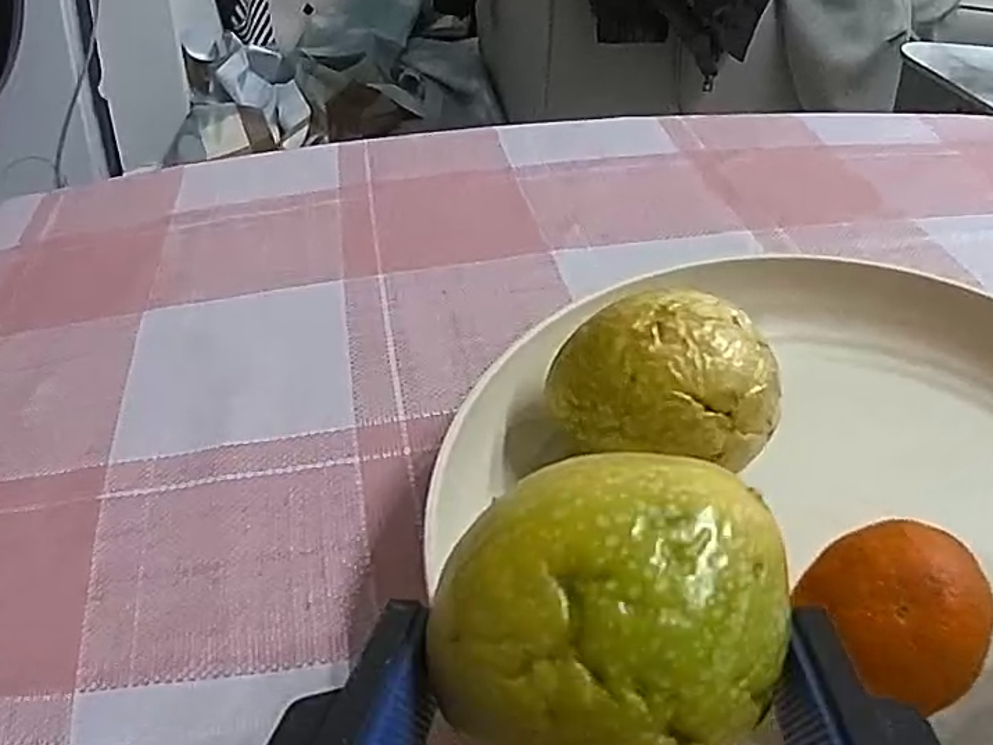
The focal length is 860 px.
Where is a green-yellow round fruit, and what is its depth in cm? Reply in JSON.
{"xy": [616, 629], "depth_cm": 9.7}
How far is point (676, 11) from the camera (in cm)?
95.6
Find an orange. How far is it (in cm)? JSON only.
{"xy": [893, 615], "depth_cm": 14.3}
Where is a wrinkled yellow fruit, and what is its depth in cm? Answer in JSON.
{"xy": [665, 379], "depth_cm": 17.7}
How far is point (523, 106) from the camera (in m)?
1.239
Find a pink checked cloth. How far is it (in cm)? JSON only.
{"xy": [75, 504], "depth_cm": 19.6}
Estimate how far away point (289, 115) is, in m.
1.126
